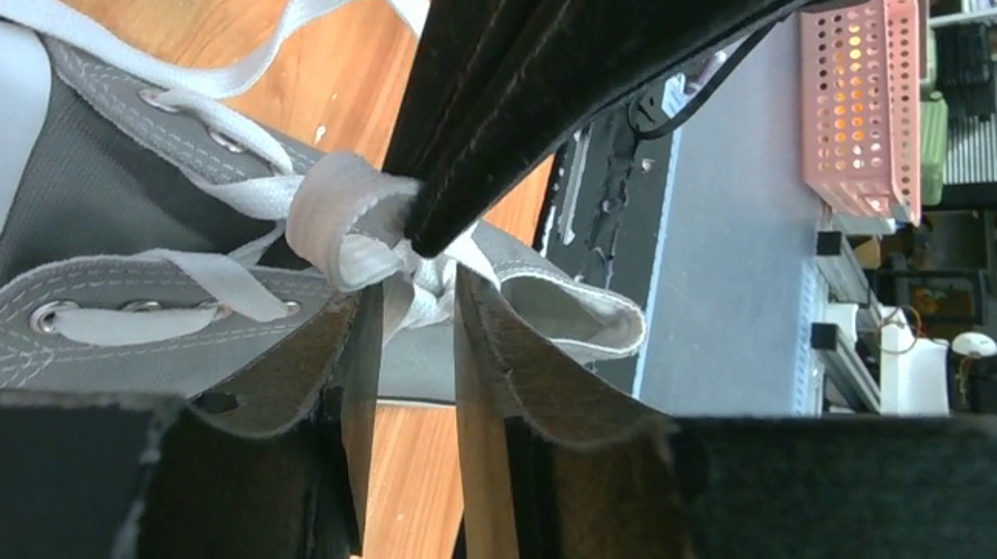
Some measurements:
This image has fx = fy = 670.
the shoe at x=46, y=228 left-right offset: 7.4 centimeters to the left.
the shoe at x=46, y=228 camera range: 13.2 centimeters.
